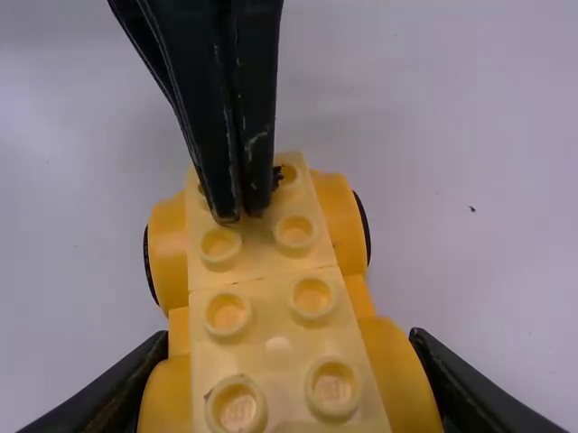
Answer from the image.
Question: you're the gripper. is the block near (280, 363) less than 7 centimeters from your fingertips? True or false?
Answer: True.

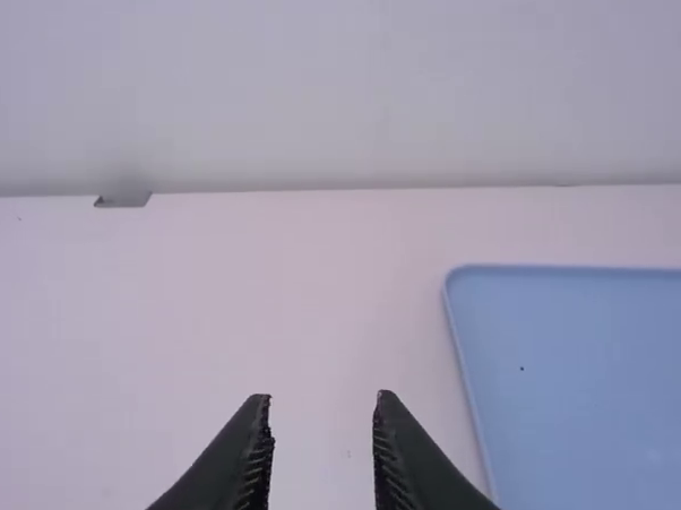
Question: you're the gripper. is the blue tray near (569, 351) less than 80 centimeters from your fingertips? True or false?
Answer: True.

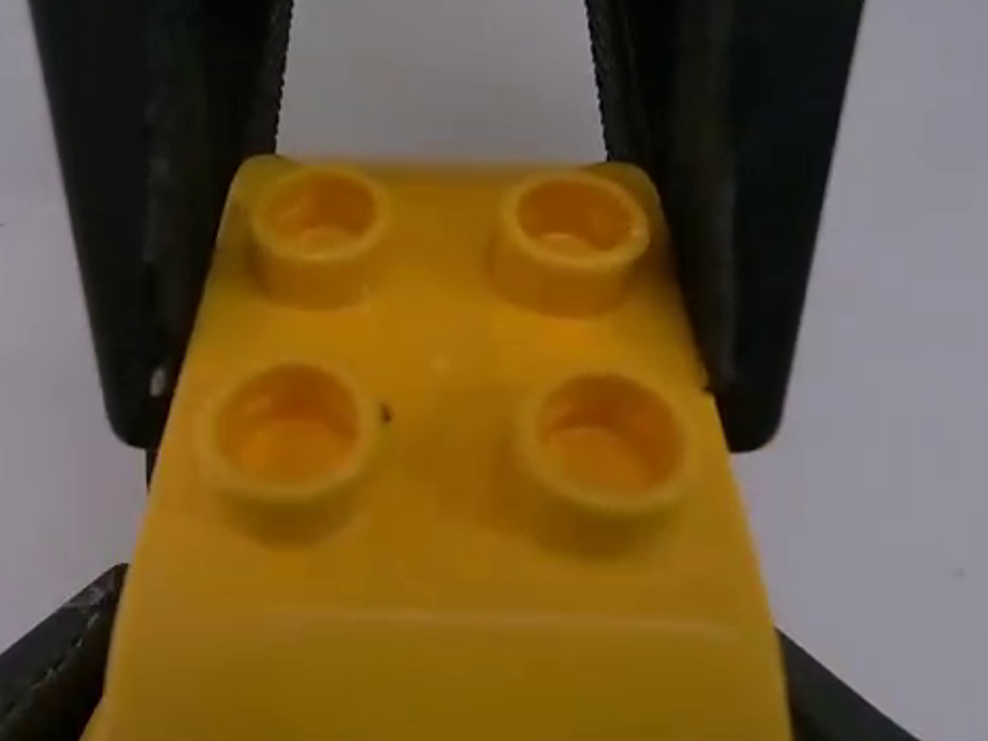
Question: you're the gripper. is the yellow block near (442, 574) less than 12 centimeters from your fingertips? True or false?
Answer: True.

